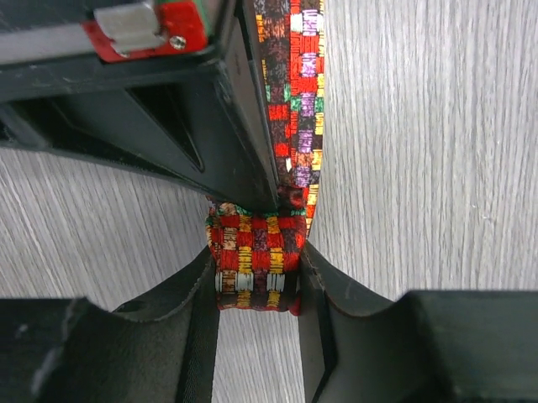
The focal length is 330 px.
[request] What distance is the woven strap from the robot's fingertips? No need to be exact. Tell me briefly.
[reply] From the fingertips, the distance to the woven strap comes to 3 cm.
